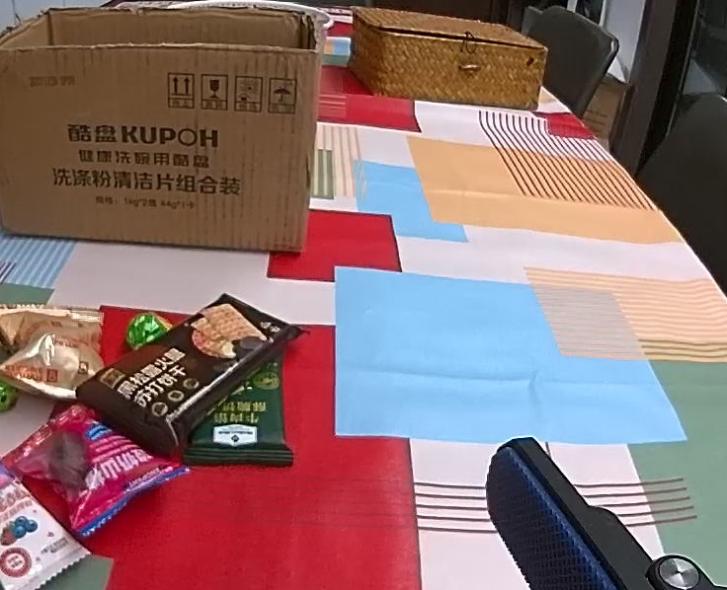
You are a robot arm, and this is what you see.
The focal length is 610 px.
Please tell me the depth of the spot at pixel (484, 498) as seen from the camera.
11.3 inches.
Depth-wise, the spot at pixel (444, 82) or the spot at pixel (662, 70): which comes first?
The spot at pixel (444, 82).
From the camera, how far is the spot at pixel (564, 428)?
13.2 inches.
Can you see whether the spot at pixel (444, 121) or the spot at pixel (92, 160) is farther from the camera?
The spot at pixel (444, 121).
